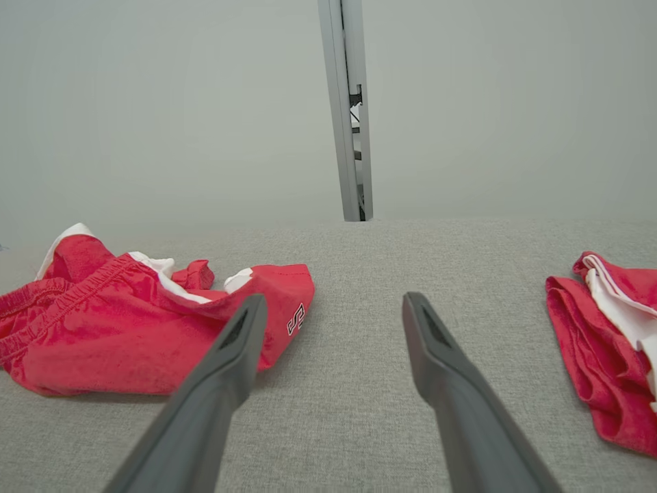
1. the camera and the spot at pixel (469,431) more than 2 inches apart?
yes
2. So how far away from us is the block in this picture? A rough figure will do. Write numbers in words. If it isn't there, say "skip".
skip
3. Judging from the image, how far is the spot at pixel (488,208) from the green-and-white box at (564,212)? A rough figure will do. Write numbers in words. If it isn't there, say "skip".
skip
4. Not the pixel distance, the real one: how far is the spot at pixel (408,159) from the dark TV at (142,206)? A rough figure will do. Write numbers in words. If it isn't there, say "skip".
skip
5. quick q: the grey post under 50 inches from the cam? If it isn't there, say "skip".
yes
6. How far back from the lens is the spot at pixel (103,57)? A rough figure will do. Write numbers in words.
twenty-four inches
